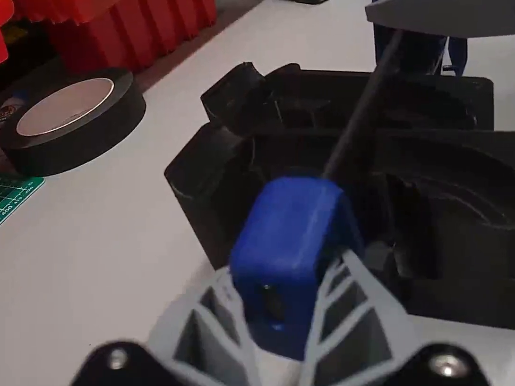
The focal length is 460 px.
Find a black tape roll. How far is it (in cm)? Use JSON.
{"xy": [76, 121], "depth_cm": 30.7}
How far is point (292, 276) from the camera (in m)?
0.098
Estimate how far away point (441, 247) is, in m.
0.138
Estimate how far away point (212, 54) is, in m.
0.411
